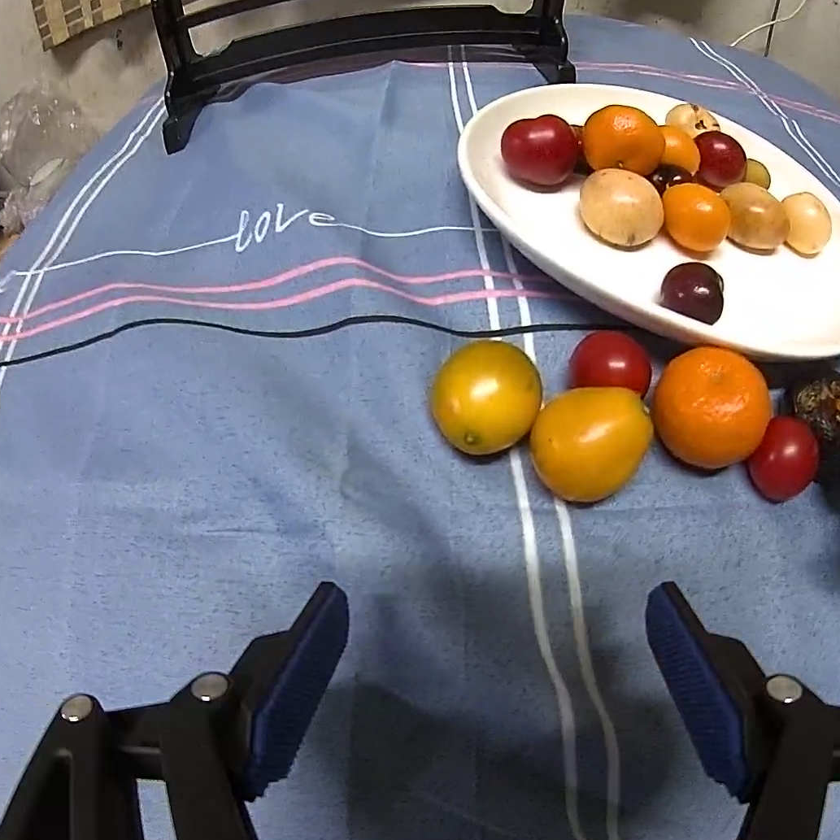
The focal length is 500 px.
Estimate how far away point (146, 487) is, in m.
0.162
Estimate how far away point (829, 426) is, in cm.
17.7
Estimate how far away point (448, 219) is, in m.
0.240
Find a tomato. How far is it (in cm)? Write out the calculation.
Pixel: (606, 360)
Endpoints: (571, 356), (651, 368)
Size in pixels = sqrt((651 - 571)^2 + (368 - 356)^2) = 81 px
Actual size ≈ 3.1 cm
Distance from the camera = focal length * actual size / size in pixels = 500 * 3.1 / 81 = 19.1 cm
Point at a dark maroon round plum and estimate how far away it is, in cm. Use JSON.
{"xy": [691, 287], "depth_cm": 18.9}
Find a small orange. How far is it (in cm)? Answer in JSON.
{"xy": [709, 397], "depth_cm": 15.9}
